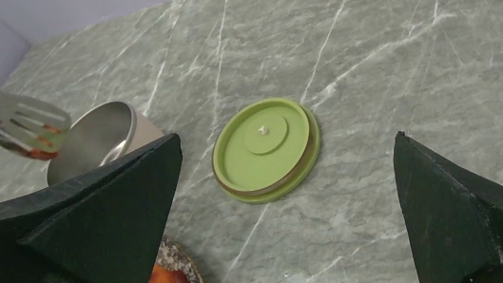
Compared with the green lid, the speckled plate near (171, 258) sits to the left in the photo.
Considering only the image's vertical axis, the way the green lid lies from the speckled plate near (171, 258) is up.
